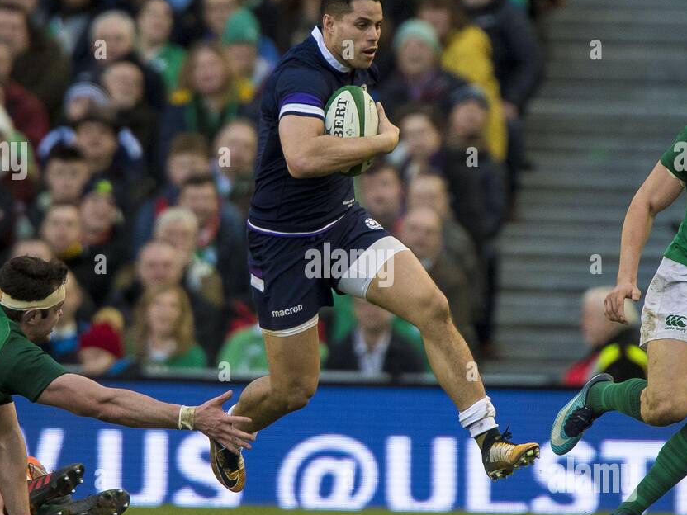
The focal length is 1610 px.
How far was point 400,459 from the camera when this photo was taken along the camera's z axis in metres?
11.3

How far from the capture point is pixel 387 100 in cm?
1412

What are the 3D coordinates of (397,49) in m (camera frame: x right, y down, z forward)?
(0.48, -1.83, 14.28)

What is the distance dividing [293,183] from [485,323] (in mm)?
5190

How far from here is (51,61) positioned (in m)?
14.9

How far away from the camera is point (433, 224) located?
12.5 metres

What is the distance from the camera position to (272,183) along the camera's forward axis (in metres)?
8.55

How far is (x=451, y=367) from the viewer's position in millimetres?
8259

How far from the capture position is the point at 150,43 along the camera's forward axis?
14951mm

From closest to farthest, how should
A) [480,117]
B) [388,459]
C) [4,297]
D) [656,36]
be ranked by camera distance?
[4,297]
[388,459]
[480,117]
[656,36]

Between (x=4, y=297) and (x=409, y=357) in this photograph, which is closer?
(x=4, y=297)

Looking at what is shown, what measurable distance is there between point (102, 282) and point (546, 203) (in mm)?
4194

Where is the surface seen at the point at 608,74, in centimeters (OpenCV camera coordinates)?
(259, -179, 1584)

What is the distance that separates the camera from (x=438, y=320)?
322 inches

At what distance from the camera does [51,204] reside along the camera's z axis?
13676 millimetres

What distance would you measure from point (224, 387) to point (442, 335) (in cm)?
347

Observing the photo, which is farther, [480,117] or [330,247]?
[480,117]

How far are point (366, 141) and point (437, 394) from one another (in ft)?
11.9

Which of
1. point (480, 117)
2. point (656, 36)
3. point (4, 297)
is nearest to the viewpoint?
point (4, 297)

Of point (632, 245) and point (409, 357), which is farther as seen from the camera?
point (409, 357)

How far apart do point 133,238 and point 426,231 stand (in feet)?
8.92

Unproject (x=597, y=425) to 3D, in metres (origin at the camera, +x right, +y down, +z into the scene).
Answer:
(1.77, 1.17, 11.22)

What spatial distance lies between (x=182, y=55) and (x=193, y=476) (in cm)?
491
